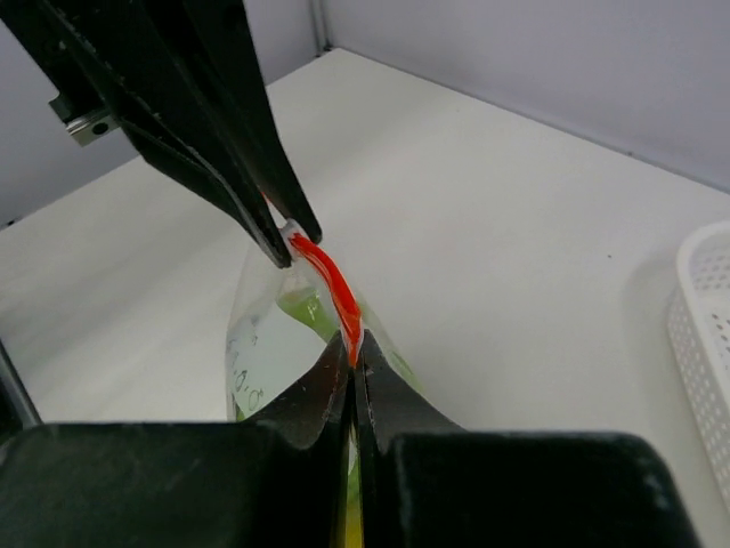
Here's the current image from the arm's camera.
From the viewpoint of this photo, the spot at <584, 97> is 60.4 cm away.
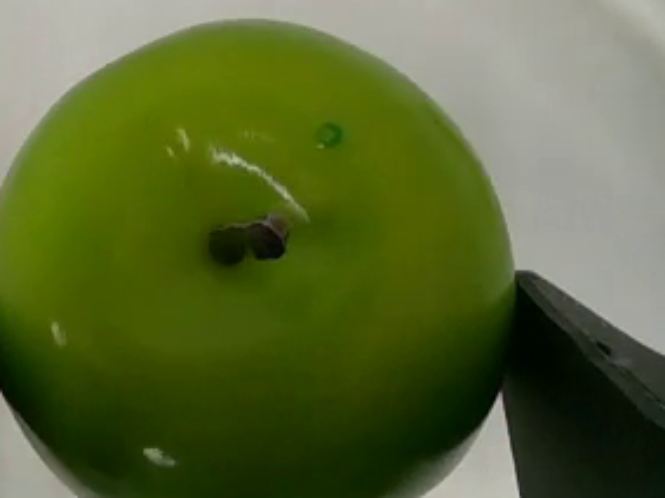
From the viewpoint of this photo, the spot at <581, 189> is 31.4 cm away.
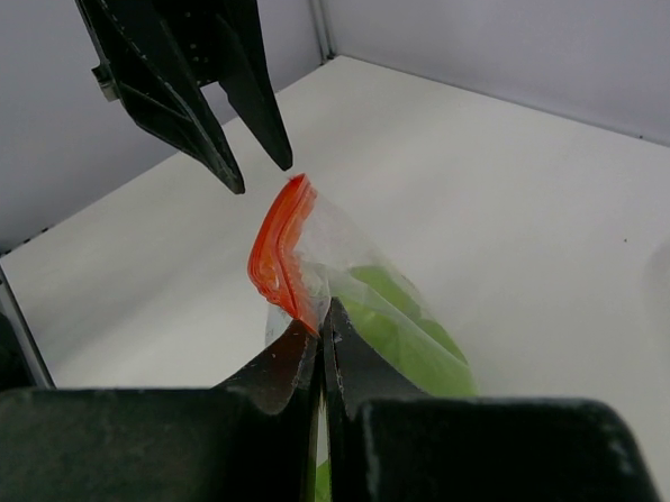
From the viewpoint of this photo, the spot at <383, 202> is 56.6 cm away.
